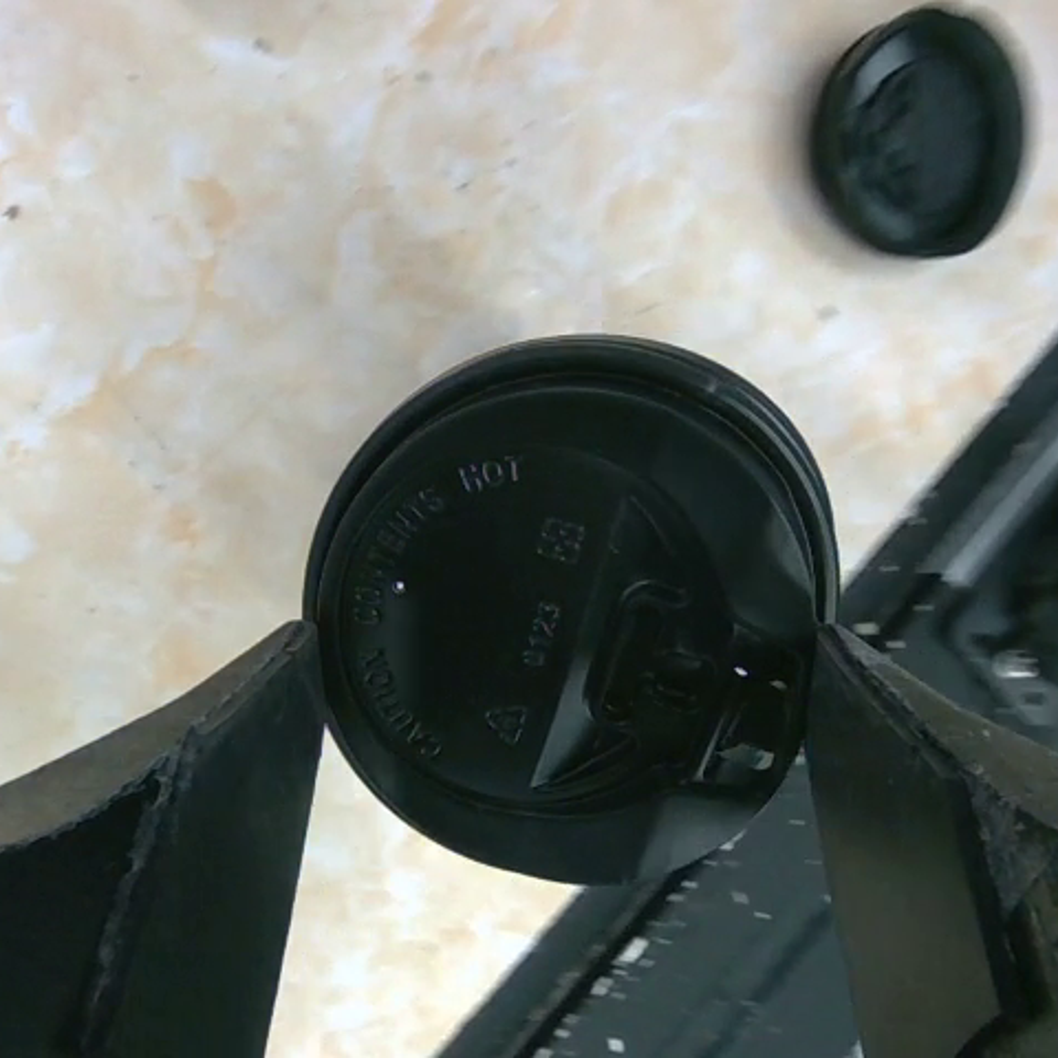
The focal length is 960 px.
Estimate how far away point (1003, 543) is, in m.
0.42
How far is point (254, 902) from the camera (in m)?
0.11
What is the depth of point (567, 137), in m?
0.36
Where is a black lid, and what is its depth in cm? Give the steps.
Location: (578, 574)
Edge pixels: (504, 866), (629, 341)
Span in pixels = √((629 − 504)² + (866 − 341)²) = 540 px
Real span ≈ 8.8 cm
Distance = focal length × real span / span in pixels = 960 × 8.8 / 540 = 15.6 cm
